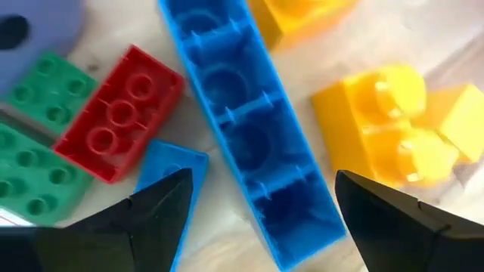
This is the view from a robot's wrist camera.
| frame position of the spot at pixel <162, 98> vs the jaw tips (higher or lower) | Higher |
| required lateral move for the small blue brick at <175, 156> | Left |
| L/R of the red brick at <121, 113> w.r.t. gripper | Left |
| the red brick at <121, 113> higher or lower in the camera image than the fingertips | Higher |
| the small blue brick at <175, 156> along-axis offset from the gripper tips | 2.6 cm |
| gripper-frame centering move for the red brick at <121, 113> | Left 7.2 cm and up 2.3 cm |
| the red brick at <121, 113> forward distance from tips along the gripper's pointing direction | 2.4 cm |
